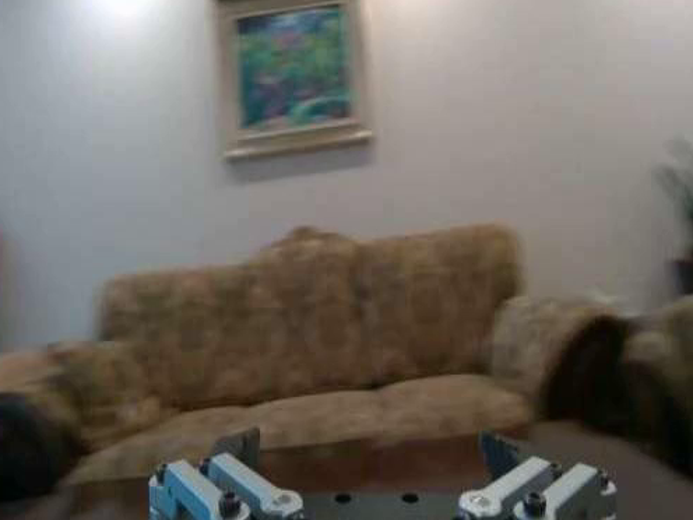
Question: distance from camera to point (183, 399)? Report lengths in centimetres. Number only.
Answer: 198

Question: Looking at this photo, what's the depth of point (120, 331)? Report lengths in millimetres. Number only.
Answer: 2060

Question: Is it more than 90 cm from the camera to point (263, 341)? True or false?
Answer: true

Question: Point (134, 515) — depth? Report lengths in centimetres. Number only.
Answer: 89

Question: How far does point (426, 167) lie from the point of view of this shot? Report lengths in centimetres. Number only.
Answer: 241

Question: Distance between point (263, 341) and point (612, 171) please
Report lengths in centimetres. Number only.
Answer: 192

